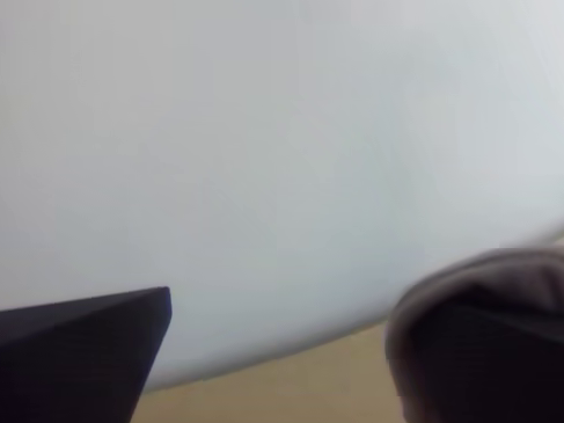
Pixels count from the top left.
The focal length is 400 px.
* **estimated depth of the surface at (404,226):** 57.9cm
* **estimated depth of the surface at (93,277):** 54.2cm
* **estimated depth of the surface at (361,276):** 58.9cm
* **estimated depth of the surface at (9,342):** 4.7cm
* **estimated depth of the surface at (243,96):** 51.2cm
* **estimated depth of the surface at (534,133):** 57.0cm
